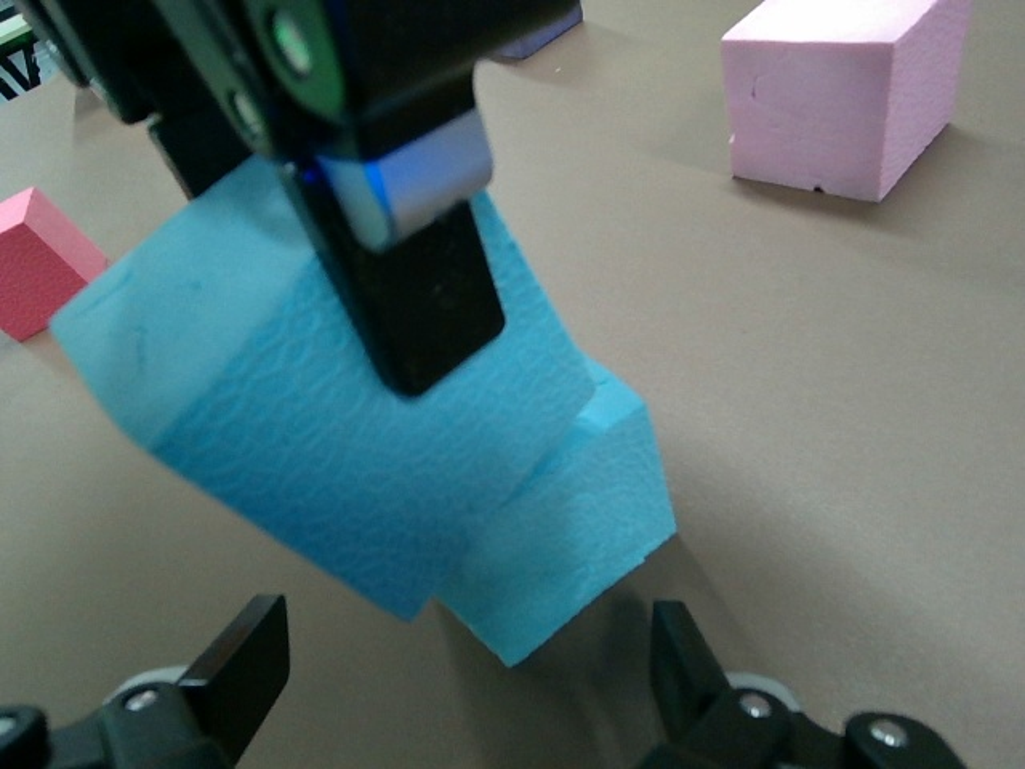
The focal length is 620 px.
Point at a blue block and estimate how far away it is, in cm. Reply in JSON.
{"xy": [215, 343], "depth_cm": 8.7}
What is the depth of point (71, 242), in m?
0.410
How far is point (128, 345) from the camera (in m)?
0.092
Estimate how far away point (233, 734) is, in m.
0.121
